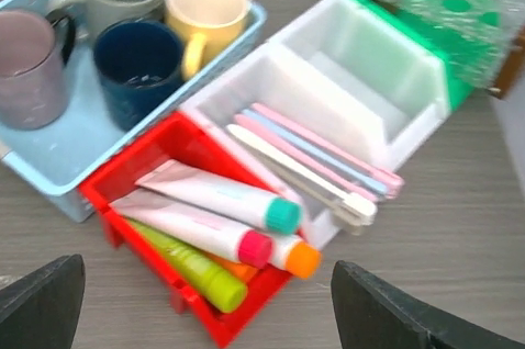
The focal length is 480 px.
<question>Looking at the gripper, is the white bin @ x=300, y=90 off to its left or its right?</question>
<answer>Right.</answer>
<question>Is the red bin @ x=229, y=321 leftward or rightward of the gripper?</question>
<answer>Right.</answer>
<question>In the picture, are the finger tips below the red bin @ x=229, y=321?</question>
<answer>No.</answer>
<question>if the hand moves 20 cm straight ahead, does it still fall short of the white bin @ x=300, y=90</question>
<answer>Yes.</answer>
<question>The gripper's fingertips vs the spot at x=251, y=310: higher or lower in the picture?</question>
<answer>Higher.</answer>
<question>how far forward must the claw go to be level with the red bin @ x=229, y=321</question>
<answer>About 10.2 cm.</answer>
